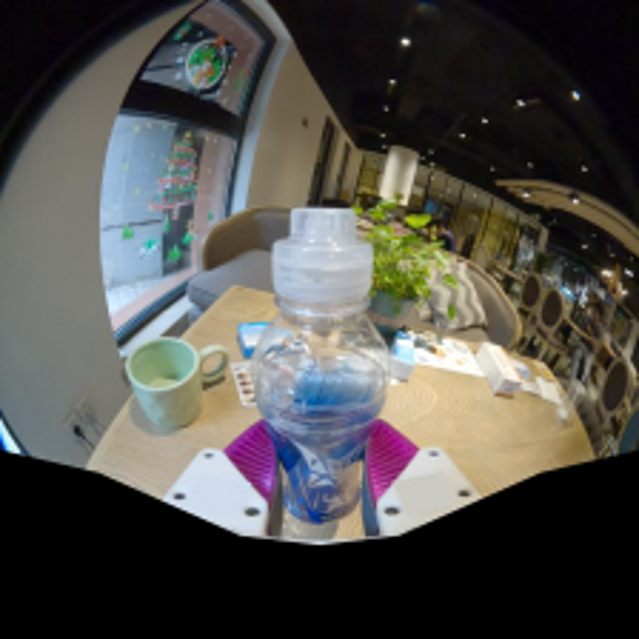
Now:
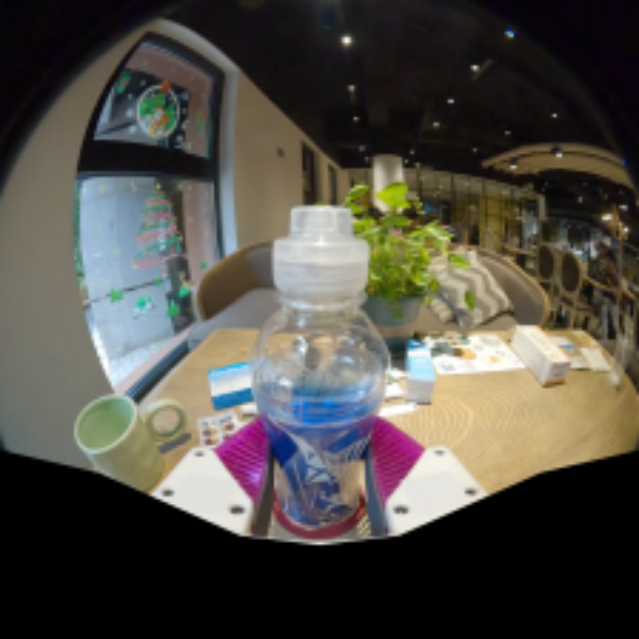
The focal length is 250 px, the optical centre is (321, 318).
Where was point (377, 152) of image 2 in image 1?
[396, 143]
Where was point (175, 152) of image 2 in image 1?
[211, 105]
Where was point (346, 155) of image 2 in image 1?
[365, 137]
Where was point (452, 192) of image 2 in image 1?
[458, 198]
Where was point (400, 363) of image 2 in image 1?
[388, 347]
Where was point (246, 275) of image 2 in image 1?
[250, 234]
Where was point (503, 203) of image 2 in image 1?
[505, 223]
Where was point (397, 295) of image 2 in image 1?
[399, 295]
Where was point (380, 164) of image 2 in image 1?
[396, 154]
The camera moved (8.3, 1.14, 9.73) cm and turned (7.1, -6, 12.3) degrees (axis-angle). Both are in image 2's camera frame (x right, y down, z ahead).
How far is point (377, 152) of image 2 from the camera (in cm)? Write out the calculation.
Match in image 1: (396, 143)
Lens distortion: too large to triangulate
Depth by eye ≈ 406.4 cm
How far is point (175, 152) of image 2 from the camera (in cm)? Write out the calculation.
Match in image 1: (211, 105)
Lens distortion: too large to triangulate
Depth by eye ≈ 95.5 cm
